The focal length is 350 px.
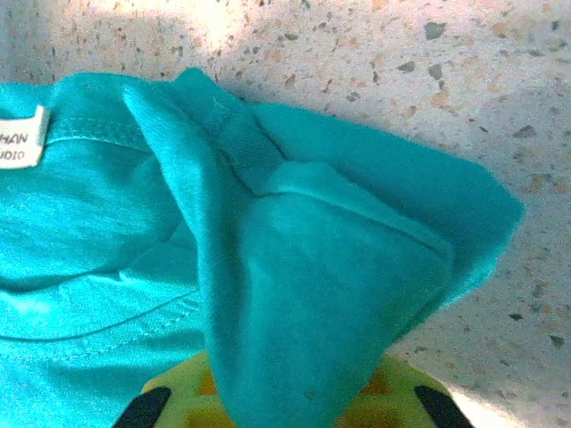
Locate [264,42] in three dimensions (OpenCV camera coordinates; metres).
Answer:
(-0.006, -0.051, 0.100)

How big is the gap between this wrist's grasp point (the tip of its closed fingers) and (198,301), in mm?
34

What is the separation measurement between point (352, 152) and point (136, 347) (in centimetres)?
9.5

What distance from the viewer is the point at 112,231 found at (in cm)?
11.3

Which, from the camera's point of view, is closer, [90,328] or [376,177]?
[376,177]

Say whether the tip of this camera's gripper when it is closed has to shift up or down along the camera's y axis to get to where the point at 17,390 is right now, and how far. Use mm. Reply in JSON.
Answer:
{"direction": "down", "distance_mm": 29}

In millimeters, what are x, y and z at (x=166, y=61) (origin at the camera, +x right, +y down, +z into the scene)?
(-43, -55, 123)

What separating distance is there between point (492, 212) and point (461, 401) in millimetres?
49

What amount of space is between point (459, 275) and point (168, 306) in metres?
0.086

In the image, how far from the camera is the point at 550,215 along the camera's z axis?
7.1 cm

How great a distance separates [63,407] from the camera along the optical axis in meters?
0.126

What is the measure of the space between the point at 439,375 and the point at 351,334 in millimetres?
37

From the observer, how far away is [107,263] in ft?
0.378

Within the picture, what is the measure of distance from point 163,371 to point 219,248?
6.2 centimetres

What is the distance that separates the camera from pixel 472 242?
77 mm

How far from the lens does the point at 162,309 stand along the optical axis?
0.372 feet

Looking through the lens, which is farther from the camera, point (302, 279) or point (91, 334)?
point (91, 334)

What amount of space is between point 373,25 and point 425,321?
0.074 metres

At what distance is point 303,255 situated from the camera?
0.254 feet

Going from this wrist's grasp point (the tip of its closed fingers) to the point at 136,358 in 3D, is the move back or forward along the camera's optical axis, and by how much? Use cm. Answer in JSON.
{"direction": "forward", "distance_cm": 2.5}

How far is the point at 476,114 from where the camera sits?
75mm

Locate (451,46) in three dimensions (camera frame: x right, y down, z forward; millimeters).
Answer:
(36, -37, 75)

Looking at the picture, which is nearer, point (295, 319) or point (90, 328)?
point (295, 319)

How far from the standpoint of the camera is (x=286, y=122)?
0.311ft

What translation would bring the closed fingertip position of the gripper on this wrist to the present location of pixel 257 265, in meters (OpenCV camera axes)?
(-0.008, -0.024, -0.014)
